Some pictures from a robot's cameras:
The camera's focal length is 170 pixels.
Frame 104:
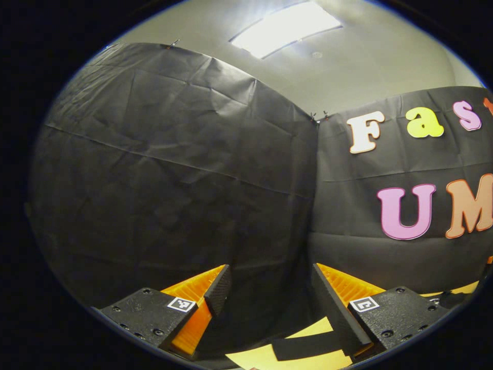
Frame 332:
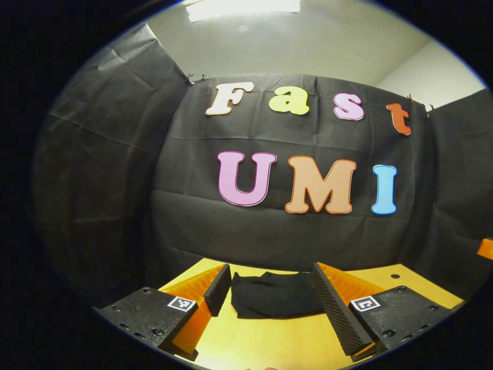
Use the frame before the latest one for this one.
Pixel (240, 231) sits 63.5 cm from the camera.
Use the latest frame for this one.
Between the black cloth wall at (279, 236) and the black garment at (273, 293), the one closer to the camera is the black garment.
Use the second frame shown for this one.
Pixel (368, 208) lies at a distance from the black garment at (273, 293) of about 62.7 cm.
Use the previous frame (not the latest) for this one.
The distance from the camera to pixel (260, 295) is 61.6 cm.
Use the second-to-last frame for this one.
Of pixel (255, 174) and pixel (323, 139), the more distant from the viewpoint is pixel (323, 139).
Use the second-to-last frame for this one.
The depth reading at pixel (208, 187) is 57.9 cm.
